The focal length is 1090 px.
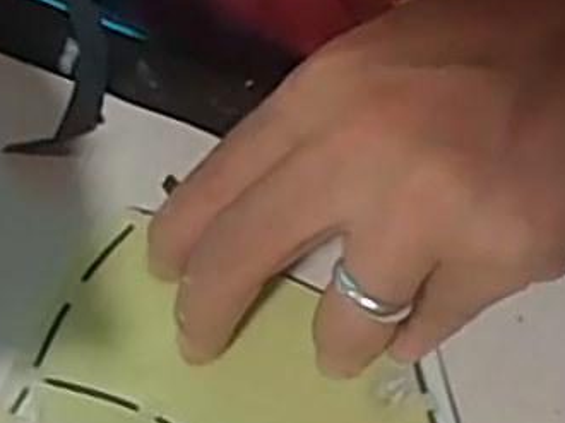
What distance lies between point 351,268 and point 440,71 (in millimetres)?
50

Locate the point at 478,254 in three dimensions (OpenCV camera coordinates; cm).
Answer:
(4.3, 0.9, 23.6)

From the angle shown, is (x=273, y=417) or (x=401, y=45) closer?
(x=401, y=45)

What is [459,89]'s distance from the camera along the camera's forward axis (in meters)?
0.243

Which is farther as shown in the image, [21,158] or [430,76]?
[21,158]

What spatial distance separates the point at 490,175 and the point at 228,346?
103mm

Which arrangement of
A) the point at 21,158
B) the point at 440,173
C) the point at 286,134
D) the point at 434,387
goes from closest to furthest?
the point at 440,173
the point at 286,134
the point at 434,387
the point at 21,158

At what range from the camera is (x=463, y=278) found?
9.72 inches

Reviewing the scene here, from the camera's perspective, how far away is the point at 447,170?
0.771 feet

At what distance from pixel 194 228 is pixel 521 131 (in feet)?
0.301

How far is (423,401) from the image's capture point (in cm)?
29.9

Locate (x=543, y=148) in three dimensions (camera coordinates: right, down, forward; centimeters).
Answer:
(5.8, -1.4, 23.7)

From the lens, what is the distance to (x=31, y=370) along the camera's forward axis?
0.309 meters

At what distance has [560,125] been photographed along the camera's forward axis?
0.786ft

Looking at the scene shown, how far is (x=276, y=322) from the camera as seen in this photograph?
307mm

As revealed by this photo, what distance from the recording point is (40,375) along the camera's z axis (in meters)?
0.308

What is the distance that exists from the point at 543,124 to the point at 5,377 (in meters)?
0.166

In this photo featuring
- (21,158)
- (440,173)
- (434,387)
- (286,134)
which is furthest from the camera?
(21,158)

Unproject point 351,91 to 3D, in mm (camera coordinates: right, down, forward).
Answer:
(16, -28, 254)

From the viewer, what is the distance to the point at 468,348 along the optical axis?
0.301 meters

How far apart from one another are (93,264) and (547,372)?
0.133 meters

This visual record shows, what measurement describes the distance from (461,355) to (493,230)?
0.251 feet

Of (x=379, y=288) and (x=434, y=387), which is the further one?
(x=434, y=387)
